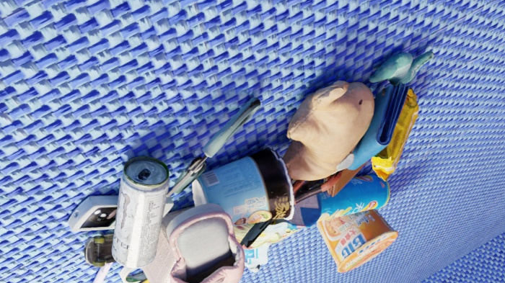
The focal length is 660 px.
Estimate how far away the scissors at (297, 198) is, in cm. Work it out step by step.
Edges: (240, 244), (341, 171)
True span across the view ~ 18.9 cm
Span in pixels = sqrt((341 - 240)**2 + (244 - 171)**2) = 125 px
Depth = focal length * true span / span in pixels = 660 * 18.9 / 125 = 99.8 cm
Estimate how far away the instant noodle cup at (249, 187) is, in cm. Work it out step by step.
Edges: (196, 204), (286, 168)
True span across the view ~ 13.6 cm
Span in pixels = sqrt((286 - 196)**2 + (204 - 168)**2) = 97 px
Depth = focal length * true span / span in pixels = 660 * 13.6 / 97 = 92.5 cm
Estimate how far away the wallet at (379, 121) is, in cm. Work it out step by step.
Edges: (393, 84), (359, 167)
True span across the view ~ 13.3 cm
Span in pixels = sqrt((393 - 359)**2 + (167 - 84)**2) = 90 px
Depth = focal length * true span / span in pixels = 660 * 13.3 / 90 = 97.5 cm
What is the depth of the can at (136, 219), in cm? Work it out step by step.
Edges: (149, 156), (129, 267)
True span across the view ~ 14.1 cm
Span in pixels = sqrt((149 - 129)**2 + (267 - 156)**2) = 113 px
Depth = focal length * true span / span in pixels = 660 * 14.1 / 113 = 82.4 cm
